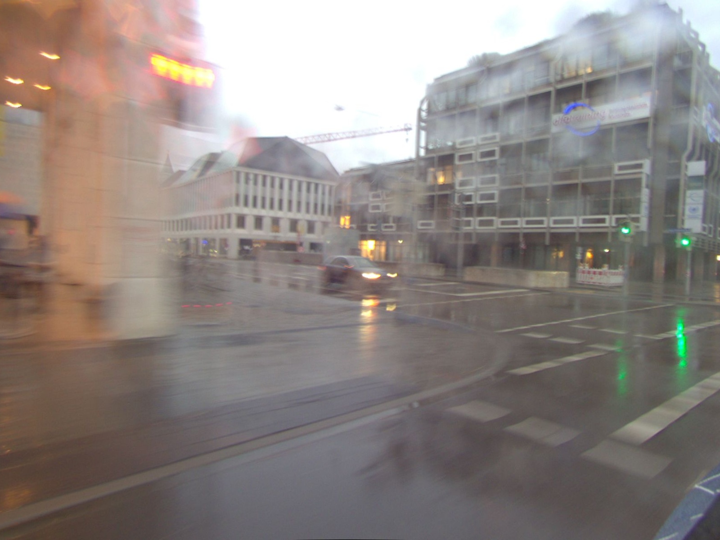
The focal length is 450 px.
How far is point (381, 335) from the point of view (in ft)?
28.1

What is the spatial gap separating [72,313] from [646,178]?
36746 millimetres

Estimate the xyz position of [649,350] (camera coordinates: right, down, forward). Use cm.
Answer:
(511, 138, 804)

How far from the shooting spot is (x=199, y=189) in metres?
77.8

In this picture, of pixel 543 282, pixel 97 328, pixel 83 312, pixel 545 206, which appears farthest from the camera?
pixel 545 206

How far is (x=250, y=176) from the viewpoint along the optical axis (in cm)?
6758

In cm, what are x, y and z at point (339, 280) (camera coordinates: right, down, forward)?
(-92, 44, 1975)

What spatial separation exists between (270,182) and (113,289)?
64.8 meters

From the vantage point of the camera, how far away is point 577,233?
39.0m

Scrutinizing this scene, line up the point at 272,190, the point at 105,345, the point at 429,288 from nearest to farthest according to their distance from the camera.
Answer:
the point at 105,345 → the point at 429,288 → the point at 272,190

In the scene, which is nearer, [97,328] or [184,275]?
[97,328]

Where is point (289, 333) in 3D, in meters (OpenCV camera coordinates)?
(-1.31, 1.13, 8.26)

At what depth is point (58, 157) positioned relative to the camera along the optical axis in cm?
1893

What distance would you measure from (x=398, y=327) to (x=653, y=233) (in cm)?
3344

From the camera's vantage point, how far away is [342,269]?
19695 millimetres

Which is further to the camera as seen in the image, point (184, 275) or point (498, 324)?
point (184, 275)

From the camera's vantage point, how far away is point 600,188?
123 ft

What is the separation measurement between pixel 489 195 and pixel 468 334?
3845 cm

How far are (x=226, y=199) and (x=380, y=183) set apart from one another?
6139 centimetres

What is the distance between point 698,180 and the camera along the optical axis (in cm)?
3332

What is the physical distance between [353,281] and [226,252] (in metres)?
51.2

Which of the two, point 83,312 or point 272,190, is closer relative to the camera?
point 83,312

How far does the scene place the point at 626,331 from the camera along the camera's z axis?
997 centimetres
